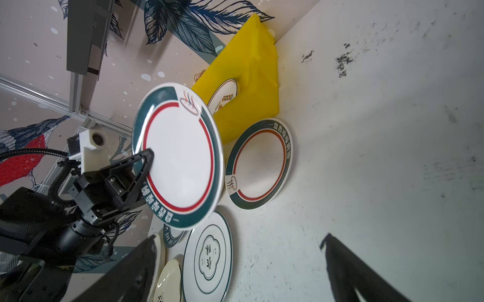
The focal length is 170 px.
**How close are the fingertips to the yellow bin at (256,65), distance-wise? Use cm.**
30.3 cm

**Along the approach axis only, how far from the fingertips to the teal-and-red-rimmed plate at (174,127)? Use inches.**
6.2 in

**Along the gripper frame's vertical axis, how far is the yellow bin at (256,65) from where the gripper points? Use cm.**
up by 7.4 cm

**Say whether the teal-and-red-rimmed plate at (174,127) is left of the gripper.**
yes

